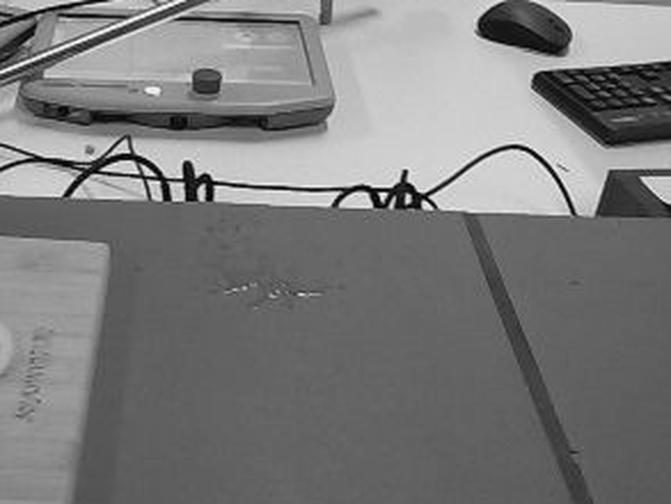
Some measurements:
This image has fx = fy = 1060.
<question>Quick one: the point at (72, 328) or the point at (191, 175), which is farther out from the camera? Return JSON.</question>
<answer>{"answer": "point at (191, 175)"}</answer>
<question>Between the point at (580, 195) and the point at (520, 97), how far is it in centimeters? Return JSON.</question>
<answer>{"answer_cm": 19.6}</answer>
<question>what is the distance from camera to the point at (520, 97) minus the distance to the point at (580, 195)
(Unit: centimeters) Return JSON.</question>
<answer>{"answer_cm": 16.0}</answer>
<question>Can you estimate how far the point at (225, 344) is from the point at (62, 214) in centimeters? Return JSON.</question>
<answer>{"answer_cm": 15.8}</answer>
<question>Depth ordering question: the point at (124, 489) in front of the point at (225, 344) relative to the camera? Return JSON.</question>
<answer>{"answer": true}</answer>
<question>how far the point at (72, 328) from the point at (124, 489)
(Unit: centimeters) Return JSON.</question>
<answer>{"answer_cm": 10.1}</answer>
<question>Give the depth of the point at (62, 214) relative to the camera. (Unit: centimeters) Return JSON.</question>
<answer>{"answer_cm": 65.2}</answer>
